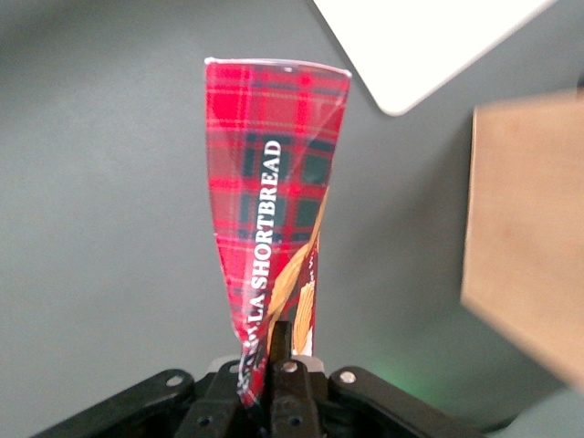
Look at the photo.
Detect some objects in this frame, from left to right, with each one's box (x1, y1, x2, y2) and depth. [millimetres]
white panel: [315, 0, 556, 116], 556 mm
brown wooden box: [462, 91, 584, 389], 515 mm

